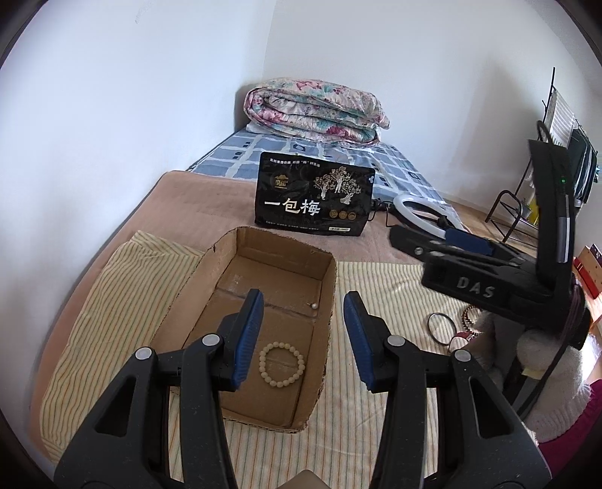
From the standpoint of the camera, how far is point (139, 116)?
363mm

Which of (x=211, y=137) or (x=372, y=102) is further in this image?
(x=372, y=102)

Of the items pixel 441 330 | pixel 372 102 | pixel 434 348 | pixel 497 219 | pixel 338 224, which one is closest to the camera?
pixel 434 348

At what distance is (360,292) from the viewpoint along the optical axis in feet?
1.24

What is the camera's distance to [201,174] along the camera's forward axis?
1.953 ft

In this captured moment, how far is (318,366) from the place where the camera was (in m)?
0.22

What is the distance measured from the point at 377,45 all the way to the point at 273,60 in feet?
2.38

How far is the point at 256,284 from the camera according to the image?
1.128ft

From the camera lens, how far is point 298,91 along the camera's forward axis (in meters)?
0.95

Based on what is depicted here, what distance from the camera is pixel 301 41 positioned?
1.13 metres

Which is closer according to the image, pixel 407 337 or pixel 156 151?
pixel 407 337

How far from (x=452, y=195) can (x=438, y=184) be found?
214mm

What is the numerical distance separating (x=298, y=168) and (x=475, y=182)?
2.05m

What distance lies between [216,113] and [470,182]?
6.782ft

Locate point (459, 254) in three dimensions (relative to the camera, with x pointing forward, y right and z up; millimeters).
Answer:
(112, 92, -10)

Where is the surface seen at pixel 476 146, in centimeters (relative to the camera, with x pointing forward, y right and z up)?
(144.7, 149.1, 77.2)

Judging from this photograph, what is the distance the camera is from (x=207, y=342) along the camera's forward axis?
7.2cm
